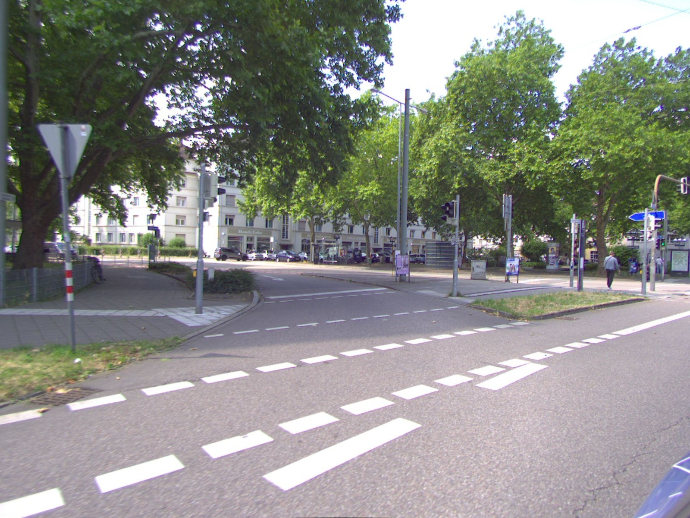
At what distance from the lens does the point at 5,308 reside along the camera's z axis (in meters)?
9.61

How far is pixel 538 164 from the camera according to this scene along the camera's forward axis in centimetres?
3371

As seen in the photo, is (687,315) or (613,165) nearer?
(687,315)

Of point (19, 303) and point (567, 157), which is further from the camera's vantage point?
point (567, 157)

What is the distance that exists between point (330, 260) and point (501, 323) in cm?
4083

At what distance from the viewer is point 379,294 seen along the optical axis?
15582mm

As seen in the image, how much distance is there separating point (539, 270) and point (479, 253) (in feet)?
27.1

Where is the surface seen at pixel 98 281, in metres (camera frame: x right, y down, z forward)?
(-10.68, 0.95, 18.49)

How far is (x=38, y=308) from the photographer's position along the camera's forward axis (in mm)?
9916

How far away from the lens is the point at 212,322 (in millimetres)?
9002

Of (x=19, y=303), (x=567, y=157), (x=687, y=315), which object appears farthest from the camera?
(x=567, y=157)

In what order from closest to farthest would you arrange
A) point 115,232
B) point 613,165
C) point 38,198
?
point 38,198
point 613,165
point 115,232

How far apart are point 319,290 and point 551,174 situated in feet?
83.9

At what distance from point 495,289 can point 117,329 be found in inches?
552

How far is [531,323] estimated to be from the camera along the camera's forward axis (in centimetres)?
949

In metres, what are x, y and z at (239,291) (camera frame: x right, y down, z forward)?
(-3.79, 1.12, 15.39)

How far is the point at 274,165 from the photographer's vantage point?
907 inches

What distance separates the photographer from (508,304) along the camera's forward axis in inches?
474

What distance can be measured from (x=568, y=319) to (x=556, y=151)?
28.6m

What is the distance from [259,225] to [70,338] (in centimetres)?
6410

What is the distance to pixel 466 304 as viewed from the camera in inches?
504

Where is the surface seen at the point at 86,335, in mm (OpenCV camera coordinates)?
(-4311, 1227, 7125)

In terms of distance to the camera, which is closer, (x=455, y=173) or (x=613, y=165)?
(x=613, y=165)
